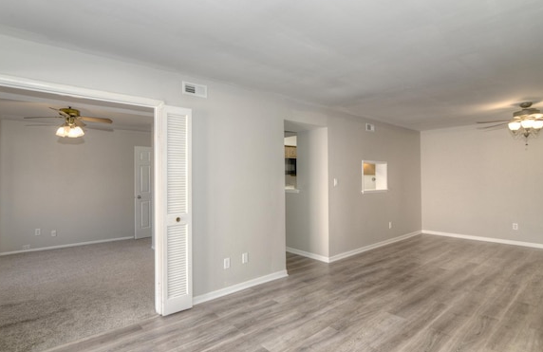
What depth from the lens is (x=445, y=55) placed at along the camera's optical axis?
9.44ft

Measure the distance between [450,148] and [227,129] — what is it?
6015mm

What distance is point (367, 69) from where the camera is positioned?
324 cm

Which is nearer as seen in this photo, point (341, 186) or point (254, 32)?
point (254, 32)

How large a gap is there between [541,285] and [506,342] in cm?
205

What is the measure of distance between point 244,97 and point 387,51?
5.95ft

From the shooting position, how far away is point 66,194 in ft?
19.9

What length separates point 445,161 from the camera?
7.20 meters

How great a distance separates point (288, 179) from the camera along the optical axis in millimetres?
6218

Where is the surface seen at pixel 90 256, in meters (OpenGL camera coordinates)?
(-3.45, -1.54, -5.30)

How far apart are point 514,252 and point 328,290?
4.33m

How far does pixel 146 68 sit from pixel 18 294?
11.0ft

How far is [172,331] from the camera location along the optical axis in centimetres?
272

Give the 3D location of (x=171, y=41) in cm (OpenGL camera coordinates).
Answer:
(-88, 118, -246)

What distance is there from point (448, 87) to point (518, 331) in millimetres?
2875

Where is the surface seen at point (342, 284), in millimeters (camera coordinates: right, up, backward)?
(965, -1490, -3982)

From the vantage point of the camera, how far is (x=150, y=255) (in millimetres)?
5436

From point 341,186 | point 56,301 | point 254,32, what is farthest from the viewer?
point 341,186

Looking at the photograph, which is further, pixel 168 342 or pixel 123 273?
pixel 123 273

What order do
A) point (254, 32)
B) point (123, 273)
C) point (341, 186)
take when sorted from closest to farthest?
1. point (254, 32)
2. point (123, 273)
3. point (341, 186)

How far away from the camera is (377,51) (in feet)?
9.10

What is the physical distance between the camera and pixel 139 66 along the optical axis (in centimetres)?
294

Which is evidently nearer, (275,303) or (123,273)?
(275,303)
